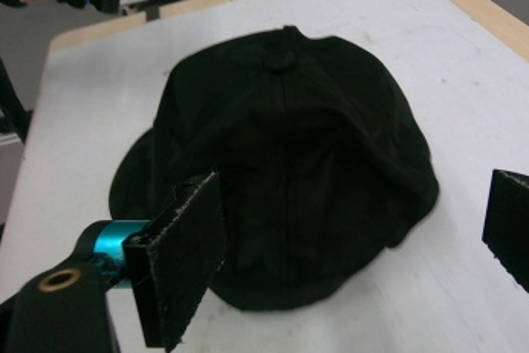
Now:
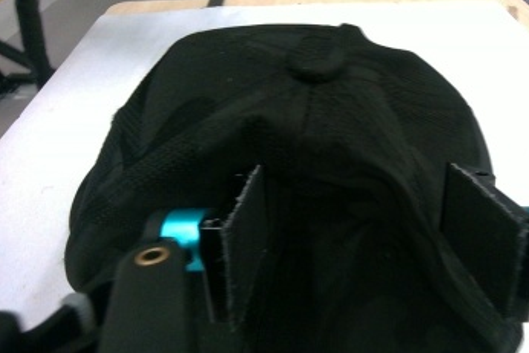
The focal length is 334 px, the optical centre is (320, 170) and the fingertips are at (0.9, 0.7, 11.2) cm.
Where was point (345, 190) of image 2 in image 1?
[318, 132]
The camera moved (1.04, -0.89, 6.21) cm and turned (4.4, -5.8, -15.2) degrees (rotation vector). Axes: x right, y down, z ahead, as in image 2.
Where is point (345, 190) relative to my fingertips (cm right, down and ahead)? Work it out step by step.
In image 1: (318, 132)
Lens distortion: small
Corrected for the turn = (318, 132) rotated by (-4.4, 5.8, 15.2) degrees = (358, 163)
Disparity in y = 163 − 190 = -27 px
Pixels from centre = 163 − 170 = -7 px
Depth = (focal length × move down − pixels from centre × move ahead) / disparity = (334 × (-0.89) − (-7) × 6.21) / (-27) = (-297.26 − (-43.47)) / (-27) = -253.79 / (-27) = 9.4 cm
Right of the camera = (x − centre x) × depth / focal length = (345 − 320) × 9.4 / 334 = 0.7 cm
Down from the camera = (y − centre y) × depth / focal length = (190 − 170) × 9.4 / 334 = 0.6 cm
Offset = (right, down, depth) − fingertips = (0.7, 0.6, 9.4) − (0.9, 0.7, 11.2) = (-0.2, -0.1, -1.8) cm
If I closed now, would that point be between the fingertips? yes
